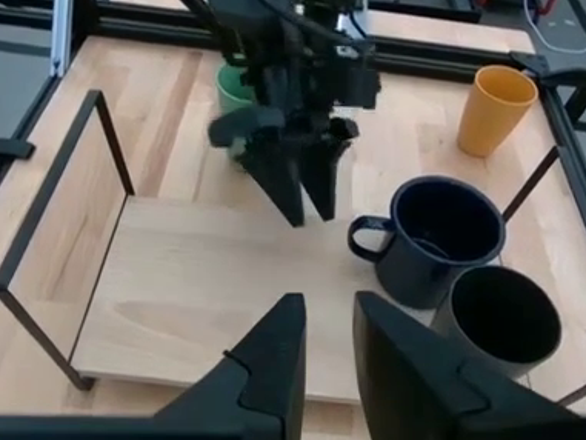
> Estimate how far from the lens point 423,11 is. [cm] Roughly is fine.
94 centimetres
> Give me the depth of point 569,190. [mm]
675 millimetres
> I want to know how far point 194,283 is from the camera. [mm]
471 millimetres
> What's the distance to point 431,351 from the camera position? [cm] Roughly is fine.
8 centimetres
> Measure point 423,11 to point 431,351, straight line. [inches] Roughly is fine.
39 inches
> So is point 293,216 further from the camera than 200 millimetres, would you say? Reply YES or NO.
YES
